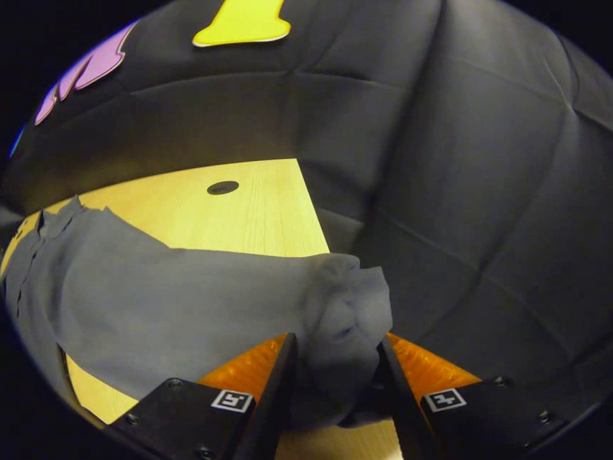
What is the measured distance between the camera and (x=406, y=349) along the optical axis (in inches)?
3.99

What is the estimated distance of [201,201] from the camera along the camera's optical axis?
1.034 feet

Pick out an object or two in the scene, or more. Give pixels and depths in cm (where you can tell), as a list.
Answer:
- bunched cuff (342,321)
- table (245,207): 30.0 cm

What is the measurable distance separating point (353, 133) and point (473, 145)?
0.725ft

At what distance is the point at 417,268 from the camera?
377mm

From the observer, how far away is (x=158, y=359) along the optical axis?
108mm

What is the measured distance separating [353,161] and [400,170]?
100 mm

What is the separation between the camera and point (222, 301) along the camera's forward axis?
0.155 metres

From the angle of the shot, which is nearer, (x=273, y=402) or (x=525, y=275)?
(x=273, y=402)

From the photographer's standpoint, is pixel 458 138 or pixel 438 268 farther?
pixel 438 268

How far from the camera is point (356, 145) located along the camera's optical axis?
413 mm

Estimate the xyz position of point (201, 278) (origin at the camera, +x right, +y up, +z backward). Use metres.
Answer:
(-0.087, -0.043, -0.172)

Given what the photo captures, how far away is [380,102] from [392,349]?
434mm

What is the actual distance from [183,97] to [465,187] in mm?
507

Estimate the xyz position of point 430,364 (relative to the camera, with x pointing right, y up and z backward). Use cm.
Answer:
(5.8, -7.3, -8.2)

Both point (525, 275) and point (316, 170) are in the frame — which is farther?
point (316, 170)

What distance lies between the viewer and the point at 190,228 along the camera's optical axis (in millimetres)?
263

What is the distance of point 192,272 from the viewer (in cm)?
17.7
